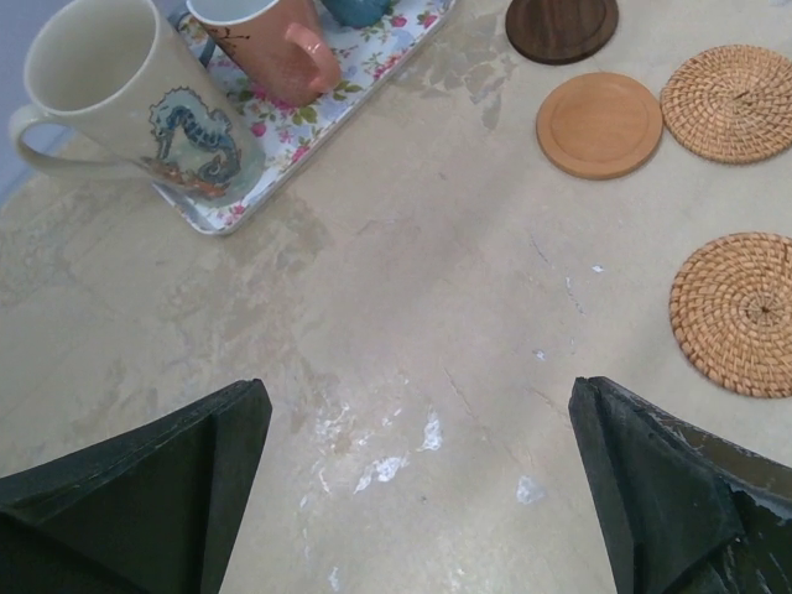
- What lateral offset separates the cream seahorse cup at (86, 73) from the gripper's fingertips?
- Should be 8.9 in to the left.
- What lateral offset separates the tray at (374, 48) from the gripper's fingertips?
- Should be 2.2 in to the left.
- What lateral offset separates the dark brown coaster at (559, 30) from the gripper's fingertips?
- Should be 3.8 in to the right.
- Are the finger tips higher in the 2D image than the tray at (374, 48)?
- No.
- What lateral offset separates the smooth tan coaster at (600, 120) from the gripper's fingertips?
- Should be 4.7 in to the right.
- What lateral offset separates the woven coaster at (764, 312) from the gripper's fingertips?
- Should be 8.0 in to the right.
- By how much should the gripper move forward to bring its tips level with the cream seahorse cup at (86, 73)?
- Still 10.1 in.
